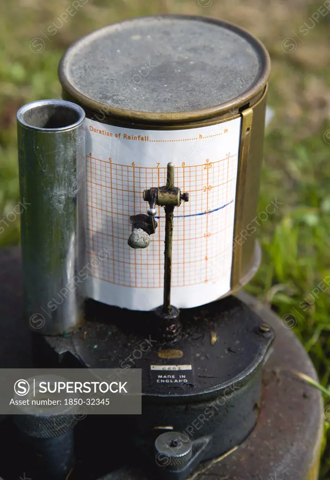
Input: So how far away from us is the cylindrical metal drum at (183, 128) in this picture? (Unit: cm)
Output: 42.7
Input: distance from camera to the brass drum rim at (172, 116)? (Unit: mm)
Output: 422
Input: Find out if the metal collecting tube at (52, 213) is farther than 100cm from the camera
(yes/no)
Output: No.
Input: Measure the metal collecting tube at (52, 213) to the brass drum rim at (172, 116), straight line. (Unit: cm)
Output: 7.0
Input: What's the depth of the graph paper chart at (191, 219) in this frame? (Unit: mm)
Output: 449
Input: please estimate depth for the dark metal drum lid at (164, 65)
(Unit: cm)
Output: 46.2
